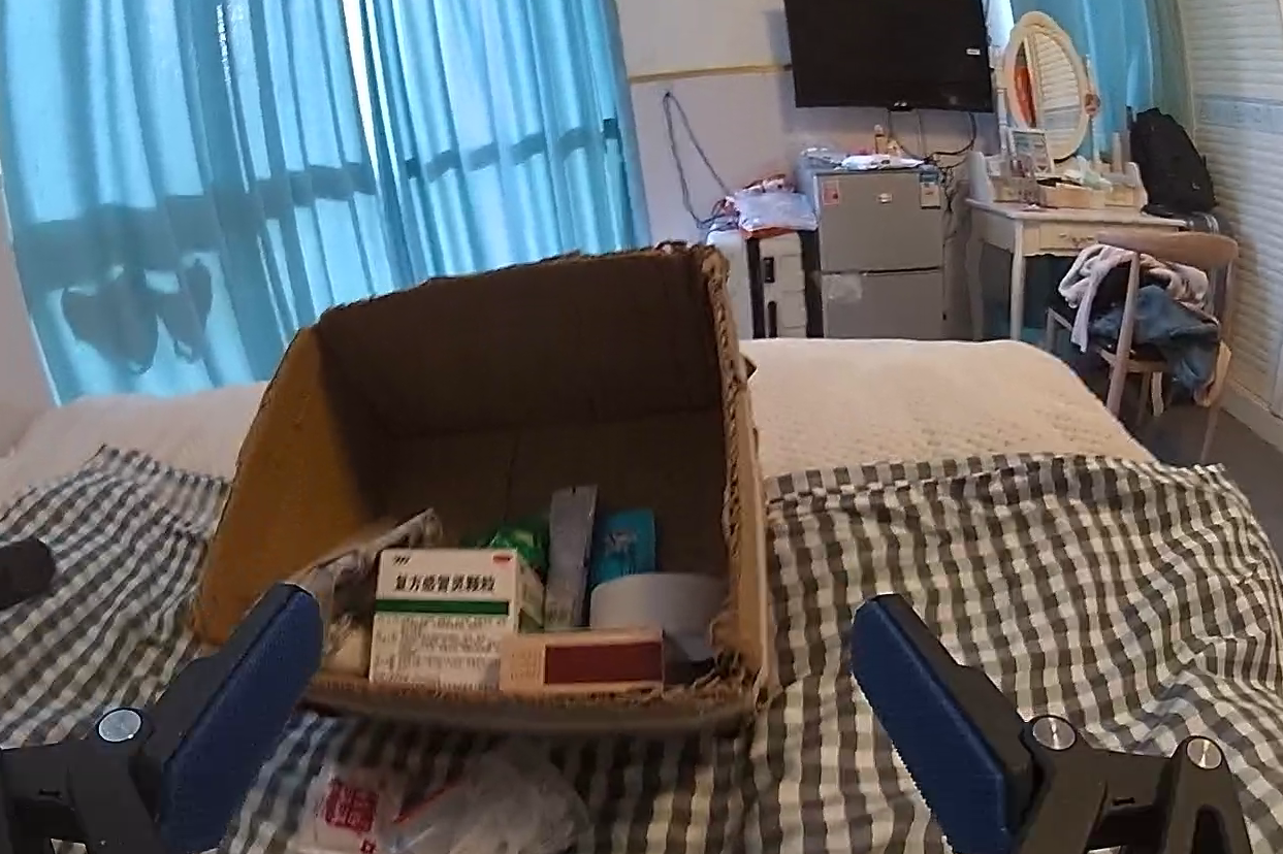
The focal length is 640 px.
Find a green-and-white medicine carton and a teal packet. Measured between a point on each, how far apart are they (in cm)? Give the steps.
Green-and-white medicine carton: pixel (451, 615), depth: about 29.2 cm
Teal packet: pixel (628, 540), depth: about 37.7 cm
Offset across the image: about 9.2 cm
Depth offset = 37.7 - 29.2 = 8.5 cm
Straight-line distance = sqrt(offset across the image^2 + depth offset^2) = sqrt(9.2^2 + 8.5^2) = 12.5 cm
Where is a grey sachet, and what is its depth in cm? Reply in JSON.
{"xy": [570, 551], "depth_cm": 36.9}
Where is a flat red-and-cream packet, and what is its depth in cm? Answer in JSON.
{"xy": [586, 659], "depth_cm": 25.2}
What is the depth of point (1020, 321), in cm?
155.7
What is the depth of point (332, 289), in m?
1.881
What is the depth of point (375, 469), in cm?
44.8
